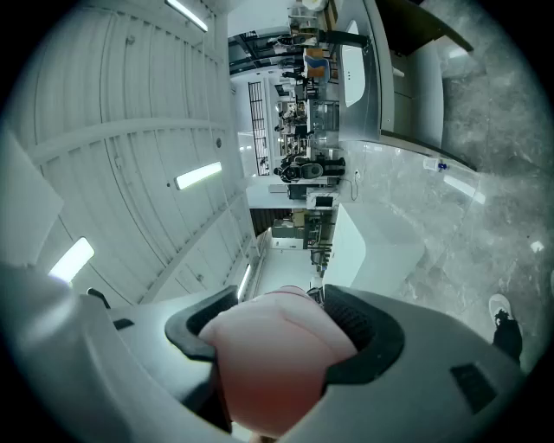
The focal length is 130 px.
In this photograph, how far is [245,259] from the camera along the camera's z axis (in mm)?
3737

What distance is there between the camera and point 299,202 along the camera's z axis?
4127mm

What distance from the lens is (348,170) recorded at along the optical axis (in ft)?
7.611

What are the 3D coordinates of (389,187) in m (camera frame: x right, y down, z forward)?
(1.200, -0.388, 1.153)

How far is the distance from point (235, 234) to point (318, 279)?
3088 millimetres

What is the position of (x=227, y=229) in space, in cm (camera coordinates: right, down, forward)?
(-134.2, 17.9, 326.5)

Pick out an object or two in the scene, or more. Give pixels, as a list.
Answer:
- bottle [273,355]

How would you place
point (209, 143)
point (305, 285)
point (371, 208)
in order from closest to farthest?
1. point (371, 208)
2. point (209, 143)
3. point (305, 285)

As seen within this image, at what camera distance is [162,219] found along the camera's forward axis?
1.477 m

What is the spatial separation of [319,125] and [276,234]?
3549 mm

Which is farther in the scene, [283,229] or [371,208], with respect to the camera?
[283,229]

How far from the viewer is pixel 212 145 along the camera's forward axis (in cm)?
244.6

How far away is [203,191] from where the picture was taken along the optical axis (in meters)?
2.355

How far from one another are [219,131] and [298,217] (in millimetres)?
3106

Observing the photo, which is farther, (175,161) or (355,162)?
(355,162)

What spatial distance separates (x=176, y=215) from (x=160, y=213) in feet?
0.942

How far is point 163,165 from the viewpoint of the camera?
1400 mm

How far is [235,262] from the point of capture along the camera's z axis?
3631 millimetres
